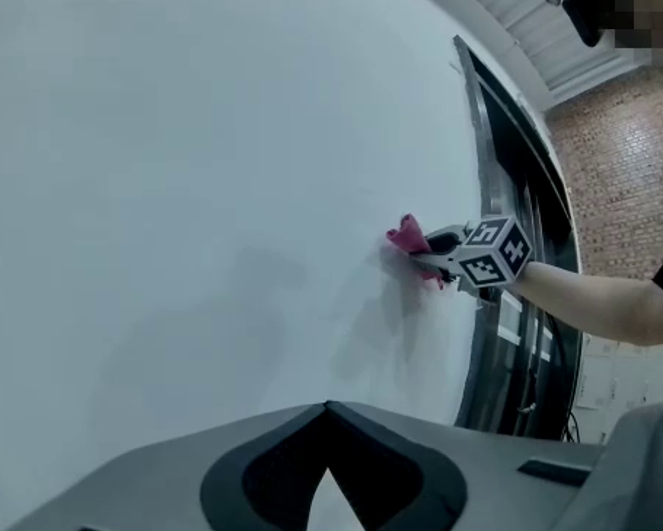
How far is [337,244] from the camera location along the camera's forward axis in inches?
14.64

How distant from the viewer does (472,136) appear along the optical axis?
28.31 inches

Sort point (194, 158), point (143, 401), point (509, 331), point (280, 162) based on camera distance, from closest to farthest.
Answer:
point (143, 401) < point (194, 158) < point (280, 162) < point (509, 331)

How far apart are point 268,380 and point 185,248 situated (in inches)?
8.65

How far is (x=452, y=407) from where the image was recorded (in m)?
0.423

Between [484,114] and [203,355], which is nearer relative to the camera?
[203,355]

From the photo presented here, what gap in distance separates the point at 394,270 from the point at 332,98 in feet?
1.321

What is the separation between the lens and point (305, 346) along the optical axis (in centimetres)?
31.6

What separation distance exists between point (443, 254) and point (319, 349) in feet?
0.837

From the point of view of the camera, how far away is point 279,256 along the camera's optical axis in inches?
12.83

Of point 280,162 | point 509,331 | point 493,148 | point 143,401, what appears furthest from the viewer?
point 509,331

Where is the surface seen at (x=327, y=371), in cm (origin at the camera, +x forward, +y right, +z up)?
(32.2, -0.7, -16.6)

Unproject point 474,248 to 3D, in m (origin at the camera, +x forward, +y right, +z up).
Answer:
(0.261, 0.187, 0.024)

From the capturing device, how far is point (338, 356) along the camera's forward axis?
335mm

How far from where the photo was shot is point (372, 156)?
44.7 cm

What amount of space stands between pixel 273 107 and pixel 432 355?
591 mm

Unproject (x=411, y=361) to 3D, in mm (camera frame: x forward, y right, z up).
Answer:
(394, 159, -186)

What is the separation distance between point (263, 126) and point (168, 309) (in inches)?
13.31

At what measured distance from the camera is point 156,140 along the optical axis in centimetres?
27.0

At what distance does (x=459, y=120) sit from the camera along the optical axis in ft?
2.301

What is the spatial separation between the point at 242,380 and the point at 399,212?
42.2 centimetres

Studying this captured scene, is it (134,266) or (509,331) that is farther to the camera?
(509,331)
